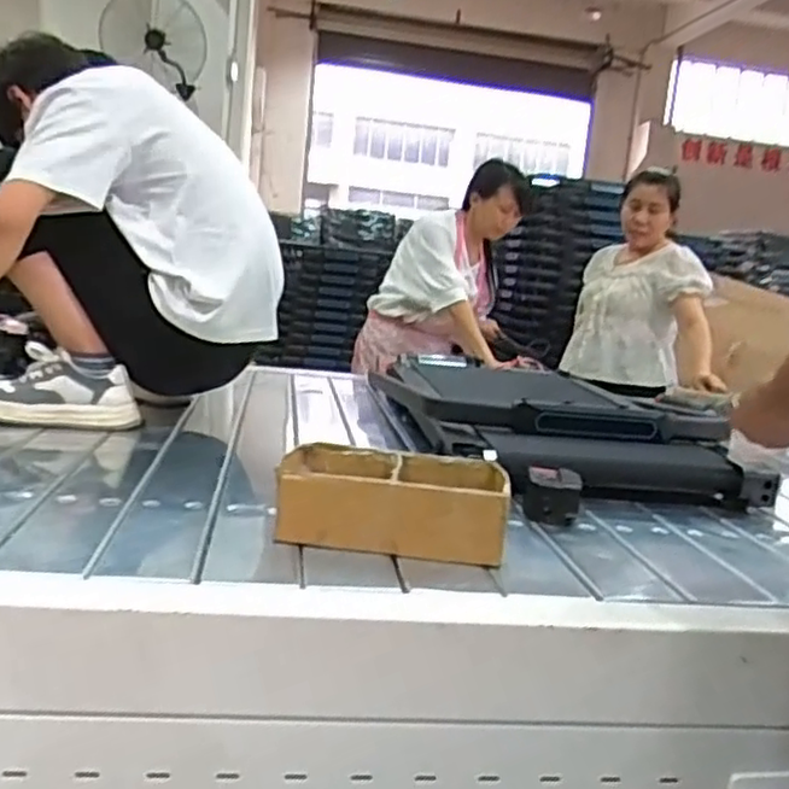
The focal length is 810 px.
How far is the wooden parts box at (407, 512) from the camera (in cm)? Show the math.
Edges: (275, 490), (508, 515)
Actual size ≈ 27.2 cm
Size in the image = sqrt((508 - 275)^2 + (515 - 490)^2) = 234 px
Depth = focal length * actual size / size in the image = 810 * 27.2 / 234 = 94.2 cm
